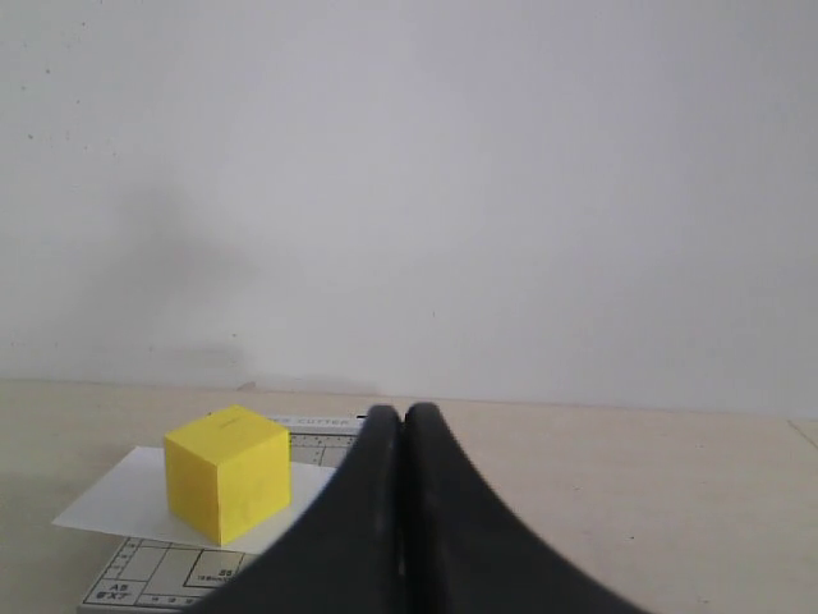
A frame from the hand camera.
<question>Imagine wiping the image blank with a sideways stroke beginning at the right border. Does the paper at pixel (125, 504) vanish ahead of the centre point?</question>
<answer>no</answer>
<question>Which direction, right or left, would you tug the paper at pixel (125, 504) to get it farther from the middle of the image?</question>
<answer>left</answer>
